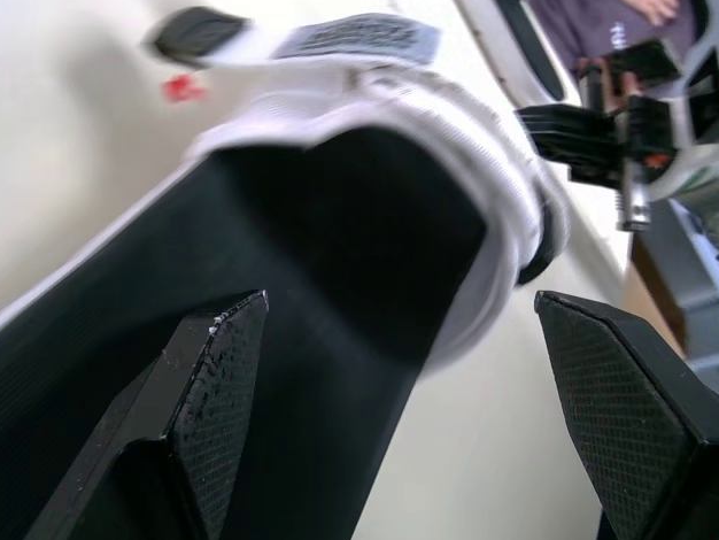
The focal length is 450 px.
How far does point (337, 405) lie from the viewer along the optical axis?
0.105 metres

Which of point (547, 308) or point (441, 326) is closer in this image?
point (547, 308)

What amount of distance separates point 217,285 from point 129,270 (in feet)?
0.060

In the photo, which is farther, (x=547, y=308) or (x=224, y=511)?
(x=547, y=308)

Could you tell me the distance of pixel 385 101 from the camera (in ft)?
0.354

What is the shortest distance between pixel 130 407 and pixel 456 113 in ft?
0.307

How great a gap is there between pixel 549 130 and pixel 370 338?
0.217m

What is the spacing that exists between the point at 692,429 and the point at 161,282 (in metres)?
0.088

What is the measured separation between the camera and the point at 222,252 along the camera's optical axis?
100 mm

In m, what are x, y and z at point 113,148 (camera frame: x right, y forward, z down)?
(-0.067, 0.122, -0.033)

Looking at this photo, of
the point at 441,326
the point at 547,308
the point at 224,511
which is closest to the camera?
the point at 224,511

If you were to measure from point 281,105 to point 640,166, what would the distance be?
239 millimetres

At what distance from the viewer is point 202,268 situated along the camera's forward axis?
0.312ft

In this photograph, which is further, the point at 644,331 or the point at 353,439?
the point at 353,439

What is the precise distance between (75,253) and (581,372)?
0.111m

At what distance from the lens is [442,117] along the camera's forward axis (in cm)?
10.8

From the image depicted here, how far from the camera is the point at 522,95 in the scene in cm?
38.5

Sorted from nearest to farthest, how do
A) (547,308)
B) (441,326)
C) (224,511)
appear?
(224,511), (547,308), (441,326)

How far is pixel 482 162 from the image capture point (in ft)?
0.368

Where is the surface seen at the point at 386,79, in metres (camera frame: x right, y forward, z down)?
(0.007, 0.110, -0.046)

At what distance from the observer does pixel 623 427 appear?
70 millimetres

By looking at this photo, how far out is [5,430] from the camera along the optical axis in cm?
6.8

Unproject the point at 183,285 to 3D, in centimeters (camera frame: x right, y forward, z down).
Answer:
(-3.5, 9.1, 0.3)
